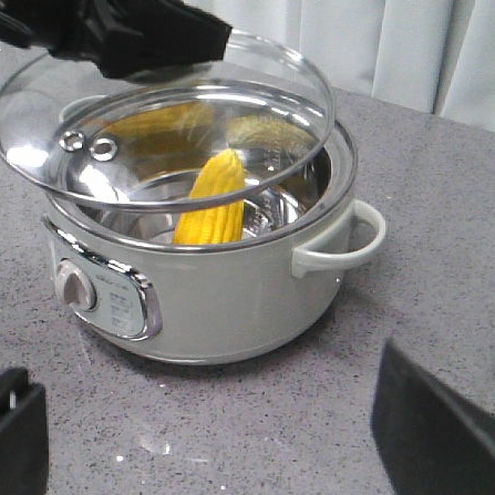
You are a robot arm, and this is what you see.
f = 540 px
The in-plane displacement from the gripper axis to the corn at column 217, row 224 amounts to 1.1 cm right and 5.5 cm down.
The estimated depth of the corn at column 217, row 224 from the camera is 41.8 cm.
